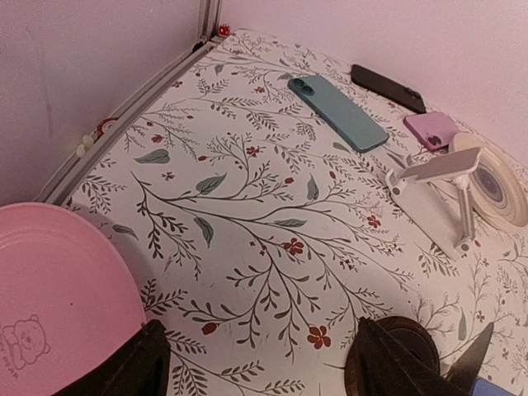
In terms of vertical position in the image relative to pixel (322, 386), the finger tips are further up.
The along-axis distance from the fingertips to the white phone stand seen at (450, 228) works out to 0.165 metres.
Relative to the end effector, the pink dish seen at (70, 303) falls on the left.
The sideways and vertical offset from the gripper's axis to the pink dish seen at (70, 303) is 0.134 metres left and 0.049 metres down.
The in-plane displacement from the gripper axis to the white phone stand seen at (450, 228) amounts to 0.214 metres right and 0.065 metres down.
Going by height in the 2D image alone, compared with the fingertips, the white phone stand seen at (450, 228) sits higher.
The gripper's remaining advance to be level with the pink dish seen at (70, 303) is 0.045 metres.
